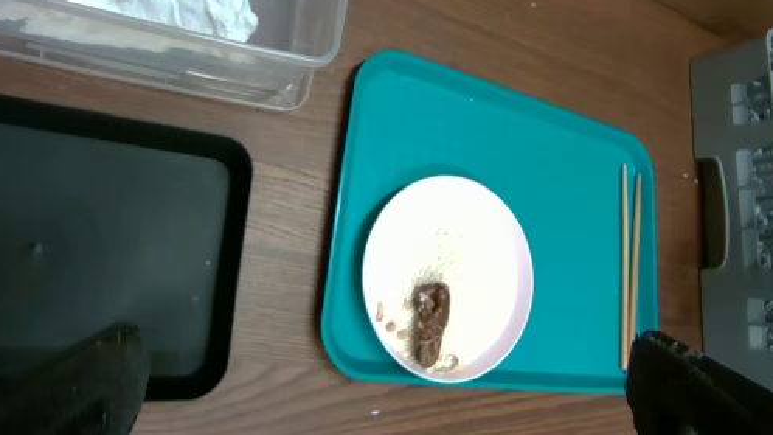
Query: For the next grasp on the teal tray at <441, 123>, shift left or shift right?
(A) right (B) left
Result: (A) right
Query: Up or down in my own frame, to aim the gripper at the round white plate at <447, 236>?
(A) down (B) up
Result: (A) down
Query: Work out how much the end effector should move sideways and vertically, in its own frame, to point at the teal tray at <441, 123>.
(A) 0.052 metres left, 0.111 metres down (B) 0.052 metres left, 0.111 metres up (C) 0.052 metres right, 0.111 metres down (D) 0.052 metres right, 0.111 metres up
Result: (C) 0.052 metres right, 0.111 metres down
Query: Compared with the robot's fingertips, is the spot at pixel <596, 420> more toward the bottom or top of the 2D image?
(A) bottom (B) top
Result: (A) bottom
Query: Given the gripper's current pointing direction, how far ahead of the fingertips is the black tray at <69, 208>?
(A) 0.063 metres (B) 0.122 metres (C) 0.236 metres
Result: (C) 0.236 metres
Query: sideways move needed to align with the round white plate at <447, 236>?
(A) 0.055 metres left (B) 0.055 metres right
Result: (B) 0.055 metres right
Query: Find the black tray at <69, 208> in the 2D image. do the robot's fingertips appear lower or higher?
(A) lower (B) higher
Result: (A) lower
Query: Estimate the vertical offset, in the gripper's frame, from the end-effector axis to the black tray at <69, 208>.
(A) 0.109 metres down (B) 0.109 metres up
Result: (A) 0.109 metres down
